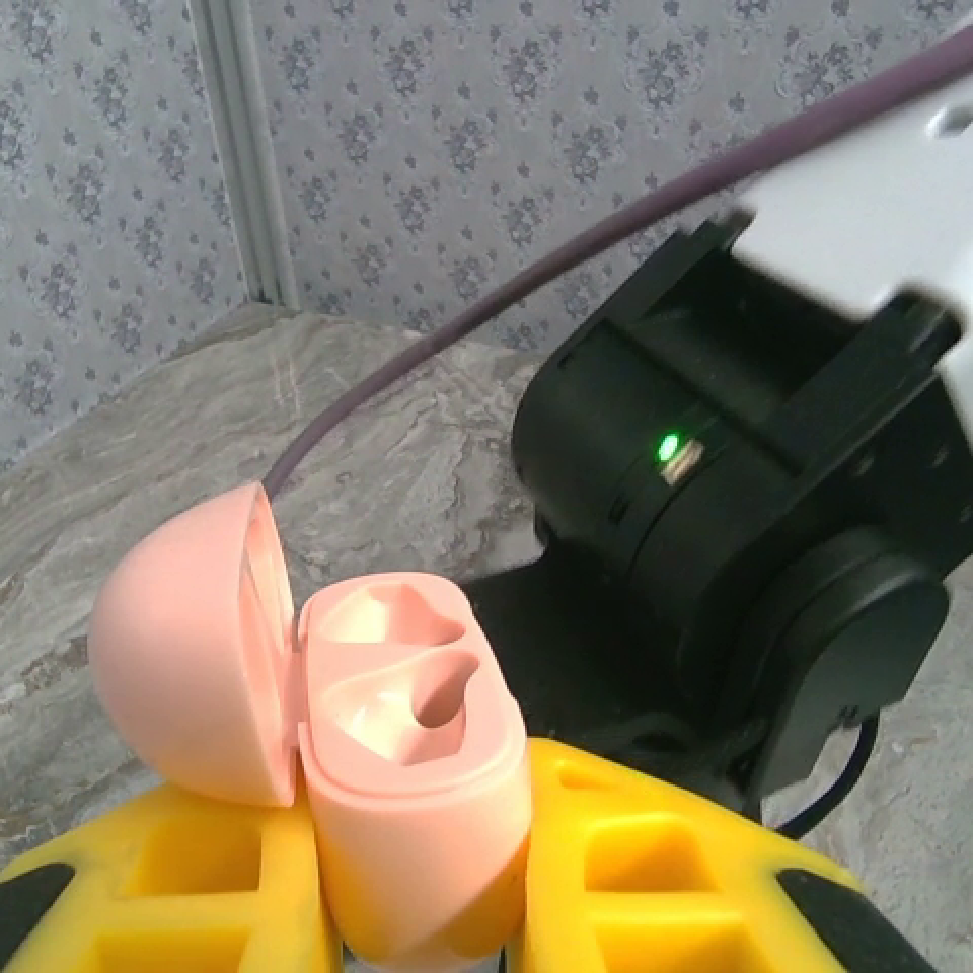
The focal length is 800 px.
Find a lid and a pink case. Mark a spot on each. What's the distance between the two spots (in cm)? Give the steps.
Lid: at (191, 623), depth: about 6.3 cm
Pink case: at (386, 690), depth: about 8.0 cm
Gap in the image plane: about 1.8 cm
Depth gap = 8.0 - 6.3 = 1.7 cm
Total distance = sqrt(gap in the image plane^2 + depth gap^2) = sqrt(1.8^2 + 1.7^2) = 2.5 cm
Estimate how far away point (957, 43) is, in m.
0.138
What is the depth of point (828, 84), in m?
0.574
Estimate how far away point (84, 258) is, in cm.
70.3
